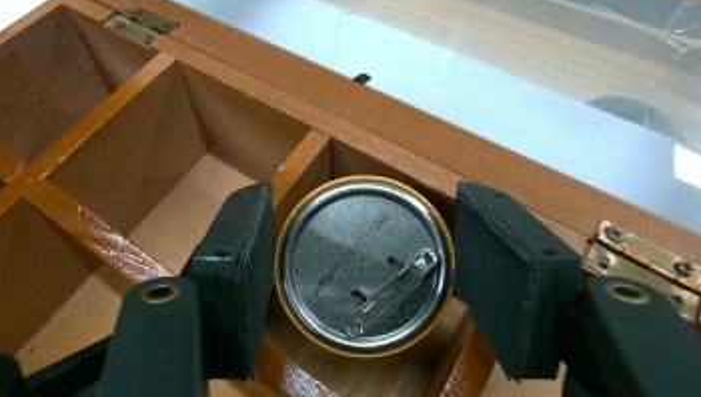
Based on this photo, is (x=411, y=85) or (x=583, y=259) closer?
(x=583, y=259)

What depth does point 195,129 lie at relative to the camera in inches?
6.67

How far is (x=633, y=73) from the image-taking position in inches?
7.85

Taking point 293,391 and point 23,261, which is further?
point 23,261

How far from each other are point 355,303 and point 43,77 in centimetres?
16.3

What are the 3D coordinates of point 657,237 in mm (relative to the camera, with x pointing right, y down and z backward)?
(77, 10, -114)

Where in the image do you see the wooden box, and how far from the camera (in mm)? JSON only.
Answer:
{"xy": [93, 129], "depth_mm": 129}

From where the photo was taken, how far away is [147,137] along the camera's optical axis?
149 mm

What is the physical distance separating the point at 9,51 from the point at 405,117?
0.486 ft

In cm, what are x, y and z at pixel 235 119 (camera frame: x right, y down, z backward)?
(-4.1, -2.8, -15.3)

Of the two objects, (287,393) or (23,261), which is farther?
(23,261)

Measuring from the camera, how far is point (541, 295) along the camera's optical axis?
0.234 ft

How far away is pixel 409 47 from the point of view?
0.21m

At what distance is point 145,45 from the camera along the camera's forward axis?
14.9cm

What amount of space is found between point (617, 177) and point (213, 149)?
0.532 ft

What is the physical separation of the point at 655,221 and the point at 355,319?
8.4 cm

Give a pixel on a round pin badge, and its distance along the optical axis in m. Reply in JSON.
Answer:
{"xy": [365, 265], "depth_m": 0.094}

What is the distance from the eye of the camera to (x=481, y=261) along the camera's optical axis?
8.5 centimetres

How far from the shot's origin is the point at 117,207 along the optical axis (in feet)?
0.50
